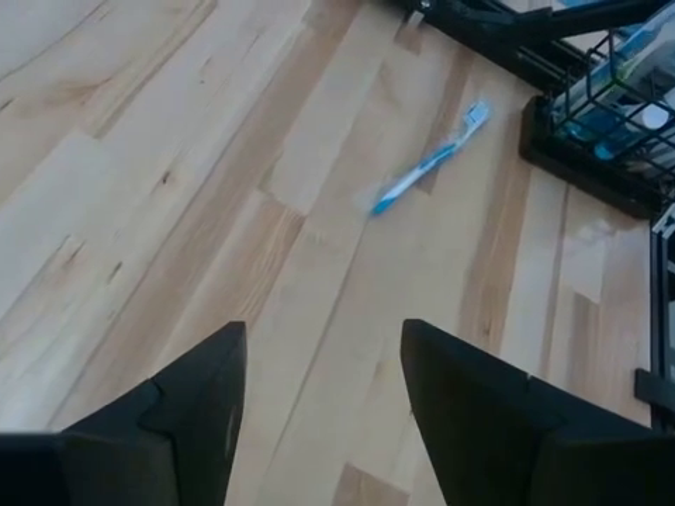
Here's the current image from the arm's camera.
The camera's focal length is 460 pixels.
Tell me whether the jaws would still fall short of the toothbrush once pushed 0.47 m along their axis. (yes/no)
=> no
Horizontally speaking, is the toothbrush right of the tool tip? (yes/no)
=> yes
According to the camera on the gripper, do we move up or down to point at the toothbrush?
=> up
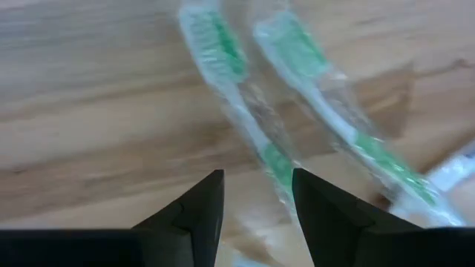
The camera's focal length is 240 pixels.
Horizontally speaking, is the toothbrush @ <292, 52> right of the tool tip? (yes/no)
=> yes
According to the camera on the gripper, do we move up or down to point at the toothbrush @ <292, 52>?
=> up
